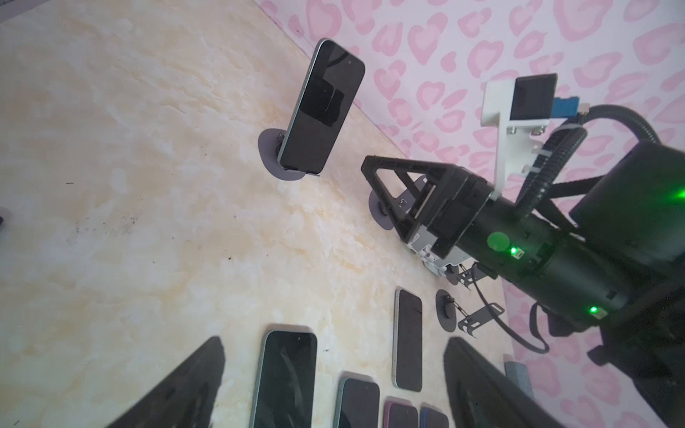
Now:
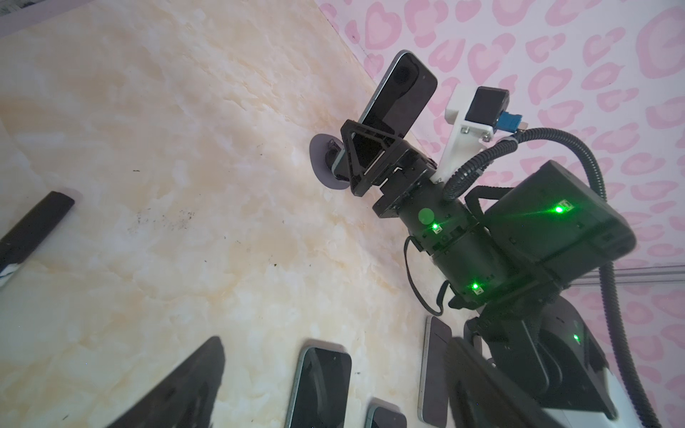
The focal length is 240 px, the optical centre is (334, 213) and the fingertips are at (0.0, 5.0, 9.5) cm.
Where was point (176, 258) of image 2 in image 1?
[121, 262]
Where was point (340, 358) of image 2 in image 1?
[308, 339]
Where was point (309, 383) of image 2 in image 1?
[273, 365]
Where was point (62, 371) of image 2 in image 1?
[10, 380]
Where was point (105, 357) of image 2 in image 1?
[53, 363]
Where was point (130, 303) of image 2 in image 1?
[75, 310]
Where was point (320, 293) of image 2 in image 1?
[281, 280]
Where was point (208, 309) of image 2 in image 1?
[160, 307]
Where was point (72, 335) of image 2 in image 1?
[15, 345]
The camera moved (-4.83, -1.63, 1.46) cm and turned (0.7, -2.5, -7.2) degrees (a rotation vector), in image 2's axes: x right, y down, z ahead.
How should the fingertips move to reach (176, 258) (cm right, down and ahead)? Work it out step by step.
Match in image 1: (121, 262)
Lens distortion: small
With the camera's turn undone = (121, 262) rotated by (-0.7, 2.5, 7.2) degrees = (134, 238)
Parallax in x = 134 - 176 = -42 px
Pixels from centre = 134 - 334 = -200 px
Depth = (focal length · move right - pixels from centre · move ahead) / parallax = (240 · (-4.83) - (-200) · 1.46) / (-42) = (-1159.2 - (-292)) / (-42) = -867.2 / (-42) = 20.6 cm
Right of the camera ≈ -13.6 cm
Down from the camera ≈ 3.7 cm
Offset = (right, down, depth) - fingertips = (-13.6, 3.7, 20.6) - (0.0, 5.0, 9.5) = (-13.6, -1.3, 11.1) cm
Between the fingers? no
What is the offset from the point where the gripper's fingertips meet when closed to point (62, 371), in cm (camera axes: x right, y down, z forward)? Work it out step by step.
Match in image 1: (10, 380)
Lens distortion: small
With the camera's turn undone = (10, 380) rotated by (-0.7, 2.5, 7.2) degrees = (19, 335)
Parallax in x = 19 - 62 = -43 px
Pixels from centre = 19 - 334 = -315 px
Depth = (focal length · move right - pixels from centre · move ahead) / parallax = (240 · (-4.83) - (-315) · 1.46) / (-43) = (-1159.2 - (-459.9)) / (-43) = -699.3 / (-43) = 16.3 cm
Right of the camera ≈ -18.6 cm
Down from the camera ≈ 10.1 cm
Offset = (right, down, depth) - fingertips = (-18.6, 10.1, 16.3) - (0.0, 5.0, 9.5) = (-18.6, 5.1, 6.8) cm
Between the fingers? no
